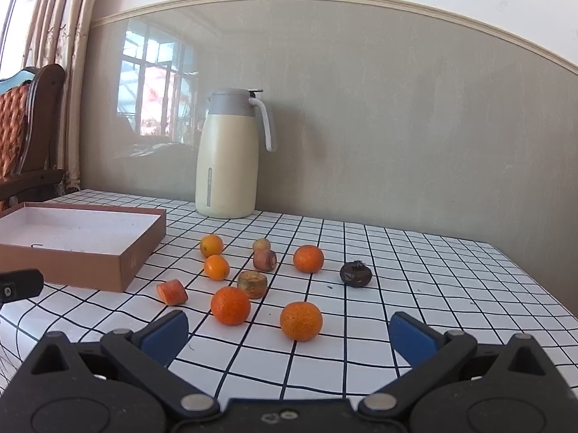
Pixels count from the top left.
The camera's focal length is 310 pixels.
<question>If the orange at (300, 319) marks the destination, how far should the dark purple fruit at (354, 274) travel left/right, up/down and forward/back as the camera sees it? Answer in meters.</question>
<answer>0.075 meters to the left, 0.027 meters down, 0.123 meters back.</answer>
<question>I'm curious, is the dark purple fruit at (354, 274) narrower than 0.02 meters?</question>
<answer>Nope.</answer>
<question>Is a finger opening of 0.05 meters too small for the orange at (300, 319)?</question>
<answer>Nope.</answer>
